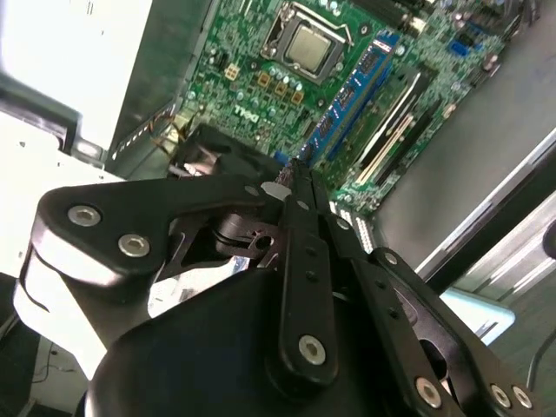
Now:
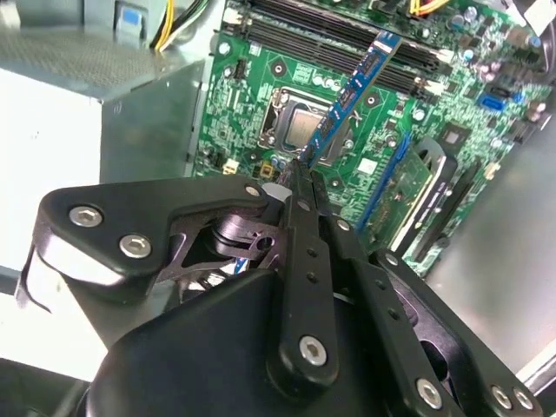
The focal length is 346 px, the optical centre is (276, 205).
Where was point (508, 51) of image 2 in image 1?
[478, 7]
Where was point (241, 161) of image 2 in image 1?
[242, 68]
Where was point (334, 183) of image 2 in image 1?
[320, 103]
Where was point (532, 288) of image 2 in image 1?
[466, 191]
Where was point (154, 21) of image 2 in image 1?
out of view
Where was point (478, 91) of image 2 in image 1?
[449, 38]
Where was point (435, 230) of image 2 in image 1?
[396, 159]
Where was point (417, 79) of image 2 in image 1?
[405, 16]
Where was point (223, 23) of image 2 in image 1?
out of view
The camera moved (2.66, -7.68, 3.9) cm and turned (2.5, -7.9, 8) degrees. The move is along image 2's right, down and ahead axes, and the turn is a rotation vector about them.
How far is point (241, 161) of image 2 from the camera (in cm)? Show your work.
In image 1: (242, 68)
Lens distortion: small
Corrected for the turn = (242, 68) rotated by (-2.5, 7.9, -8) degrees = (273, 89)
Disparity in y = 89 - 161 = -72 px
Pixels from centre = 89 - 205 = -116 px
Depth = (focal length * move down - pixels from centre * move ahead) / disparity = (346 * (-7.68) - (-116) * 3.9) / (-72) = (-2657.28 - (-452.4)) / (-72) = -2204.88 / (-72) = 30.6 cm
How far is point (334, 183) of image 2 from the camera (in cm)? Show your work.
In image 1: (320, 103)
Lens distortion: small
Corrected for the turn = (320, 103) rotated by (-2.5, 7.9, -8) degrees = (355, 108)
Disparity in y = 108 - 183 = -75 px
Pixels from centre = 108 - 205 = -97 px
Depth = (focal length * move down - pixels from centre * move ahead) / disparity = (346 * (-7.68) - (-97) * 3.9) / (-75) = (-2657.28 - (-378.3)) / (-75) = -2278.98 / (-75) = 30.4 cm
